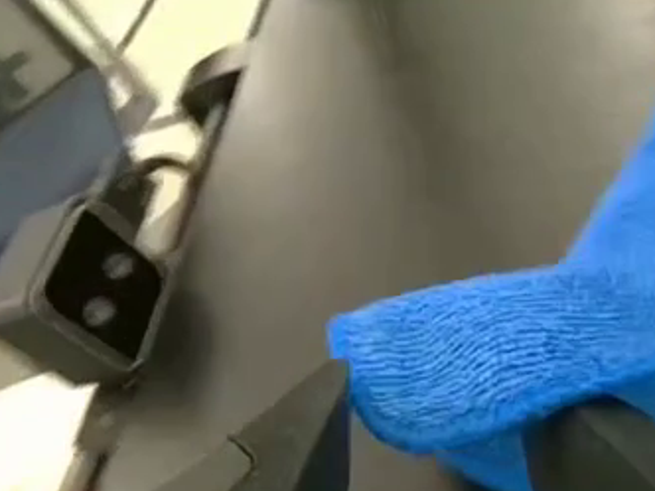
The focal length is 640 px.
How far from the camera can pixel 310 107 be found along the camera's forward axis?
0.269 metres

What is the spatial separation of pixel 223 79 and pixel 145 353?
15.6cm

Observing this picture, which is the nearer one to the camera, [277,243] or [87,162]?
[277,243]

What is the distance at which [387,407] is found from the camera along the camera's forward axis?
97 mm

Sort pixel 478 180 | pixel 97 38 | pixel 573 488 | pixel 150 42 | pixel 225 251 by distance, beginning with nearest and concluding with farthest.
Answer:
pixel 573 488
pixel 478 180
pixel 225 251
pixel 97 38
pixel 150 42

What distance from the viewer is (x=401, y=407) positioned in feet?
0.317

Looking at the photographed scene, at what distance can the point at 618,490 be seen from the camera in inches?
2.66

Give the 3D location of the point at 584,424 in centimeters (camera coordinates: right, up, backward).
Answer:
(3.2, -2.2, -7.7)

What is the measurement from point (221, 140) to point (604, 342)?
21.7 cm

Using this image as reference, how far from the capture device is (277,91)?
28.9cm

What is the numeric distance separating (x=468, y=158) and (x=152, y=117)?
1.221 m

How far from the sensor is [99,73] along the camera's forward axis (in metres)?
1.292

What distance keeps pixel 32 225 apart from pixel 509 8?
0.193 metres

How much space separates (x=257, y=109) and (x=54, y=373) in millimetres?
141

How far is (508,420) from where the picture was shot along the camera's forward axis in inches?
3.49

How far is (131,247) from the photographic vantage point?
0.215 metres

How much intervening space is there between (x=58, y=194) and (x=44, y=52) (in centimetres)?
47.6

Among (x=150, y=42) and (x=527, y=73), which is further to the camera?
(x=150, y=42)

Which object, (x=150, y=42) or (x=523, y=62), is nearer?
(x=523, y=62)

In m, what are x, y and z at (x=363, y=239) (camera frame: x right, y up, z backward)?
(0.012, 0.002, -0.207)

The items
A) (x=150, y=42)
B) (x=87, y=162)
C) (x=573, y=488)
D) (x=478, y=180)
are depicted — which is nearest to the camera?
(x=573, y=488)

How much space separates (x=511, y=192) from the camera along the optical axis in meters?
0.192

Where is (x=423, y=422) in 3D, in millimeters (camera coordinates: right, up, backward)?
(15, -27, -95)
